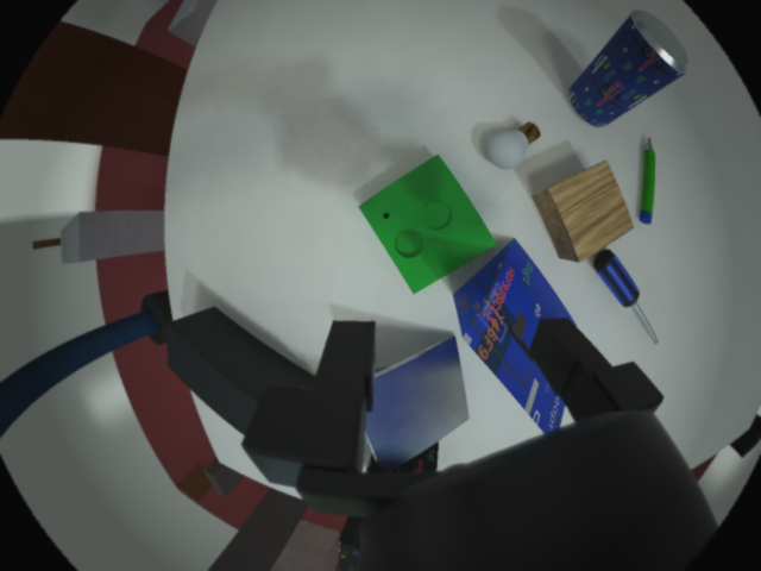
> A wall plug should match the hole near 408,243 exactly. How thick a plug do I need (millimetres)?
around 23 millimeters
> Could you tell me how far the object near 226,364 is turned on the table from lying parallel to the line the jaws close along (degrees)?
around 25°
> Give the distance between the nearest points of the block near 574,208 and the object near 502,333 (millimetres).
around 22 millimeters
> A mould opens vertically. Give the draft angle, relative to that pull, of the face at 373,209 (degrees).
around 90°
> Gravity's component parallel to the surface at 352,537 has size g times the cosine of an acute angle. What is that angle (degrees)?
around 0°
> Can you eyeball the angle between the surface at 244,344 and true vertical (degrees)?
around 0°
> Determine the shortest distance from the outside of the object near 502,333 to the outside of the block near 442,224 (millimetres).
around 10 millimeters
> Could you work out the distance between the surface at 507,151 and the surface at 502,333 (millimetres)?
around 135 millimeters
